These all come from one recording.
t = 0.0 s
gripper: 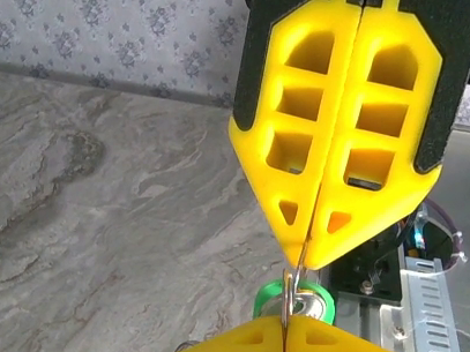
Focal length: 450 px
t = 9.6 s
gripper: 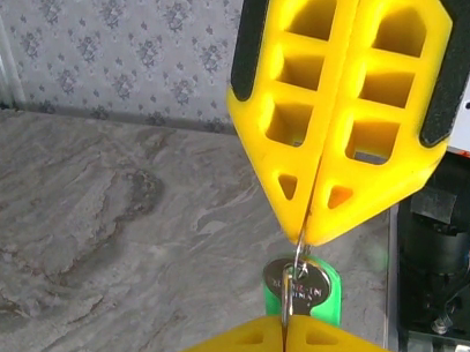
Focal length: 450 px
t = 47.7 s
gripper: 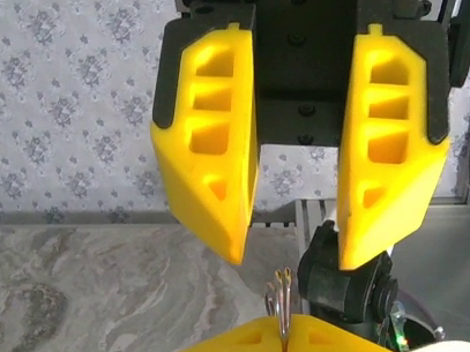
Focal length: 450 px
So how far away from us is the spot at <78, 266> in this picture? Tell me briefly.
The depth is 64.6 cm.
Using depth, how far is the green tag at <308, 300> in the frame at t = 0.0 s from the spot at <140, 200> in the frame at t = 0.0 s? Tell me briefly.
Around 43.6 cm, point to point.
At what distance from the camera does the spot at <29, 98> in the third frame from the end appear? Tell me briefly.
I'd say 71.4 cm.
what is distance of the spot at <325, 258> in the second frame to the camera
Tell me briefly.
It's roughly 48.2 cm from the lens.
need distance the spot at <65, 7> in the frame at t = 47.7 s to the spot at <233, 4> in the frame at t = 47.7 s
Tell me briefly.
Somewhere around 60.5 cm.
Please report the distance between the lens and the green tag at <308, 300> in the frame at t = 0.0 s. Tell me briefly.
About 11.1 cm from the camera.
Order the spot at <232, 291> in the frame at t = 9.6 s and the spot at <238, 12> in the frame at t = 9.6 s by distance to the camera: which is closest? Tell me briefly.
The spot at <232, 291> in the frame at t = 9.6 s is in front.
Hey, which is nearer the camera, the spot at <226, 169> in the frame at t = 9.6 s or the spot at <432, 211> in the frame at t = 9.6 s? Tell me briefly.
The spot at <432, 211> in the frame at t = 9.6 s, it seems.
